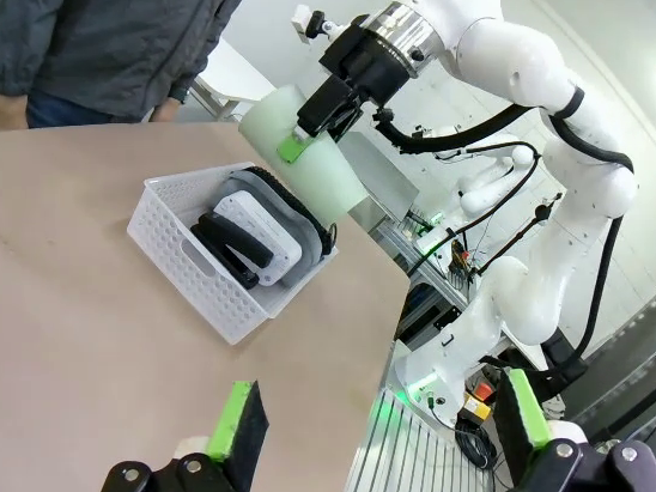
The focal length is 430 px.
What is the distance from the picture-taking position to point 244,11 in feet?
8.985

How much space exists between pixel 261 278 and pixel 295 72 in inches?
128.50

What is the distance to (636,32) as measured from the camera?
2.293m

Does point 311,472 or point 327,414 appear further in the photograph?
point 327,414

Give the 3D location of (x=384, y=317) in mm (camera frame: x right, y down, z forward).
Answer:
(113, 143, 845)

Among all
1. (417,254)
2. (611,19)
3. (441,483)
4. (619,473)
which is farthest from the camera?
(611,19)

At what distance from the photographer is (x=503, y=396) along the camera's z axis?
0.116m

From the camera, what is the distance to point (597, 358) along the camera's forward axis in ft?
10.045

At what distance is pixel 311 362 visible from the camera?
57.7cm

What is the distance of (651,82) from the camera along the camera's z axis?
97.21 inches

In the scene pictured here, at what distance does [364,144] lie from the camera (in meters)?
2.782

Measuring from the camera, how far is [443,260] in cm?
209.5

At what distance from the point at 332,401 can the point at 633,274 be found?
141.68 inches

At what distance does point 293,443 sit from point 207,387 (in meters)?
0.114

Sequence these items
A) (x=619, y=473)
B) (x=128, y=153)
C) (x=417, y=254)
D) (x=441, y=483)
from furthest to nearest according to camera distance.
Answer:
(x=417, y=254) > (x=441, y=483) > (x=128, y=153) > (x=619, y=473)

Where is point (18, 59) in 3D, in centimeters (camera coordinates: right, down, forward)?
(-41.8, -25.4, 43.7)

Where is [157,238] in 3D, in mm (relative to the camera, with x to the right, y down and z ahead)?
(-201, -10, 482)

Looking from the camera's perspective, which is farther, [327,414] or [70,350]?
[327,414]

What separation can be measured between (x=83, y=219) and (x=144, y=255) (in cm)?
8.7

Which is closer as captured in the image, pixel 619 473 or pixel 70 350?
pixel 619 473

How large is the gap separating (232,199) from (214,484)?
0.529 metres

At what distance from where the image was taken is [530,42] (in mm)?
399

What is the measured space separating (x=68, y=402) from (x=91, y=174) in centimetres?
33.3
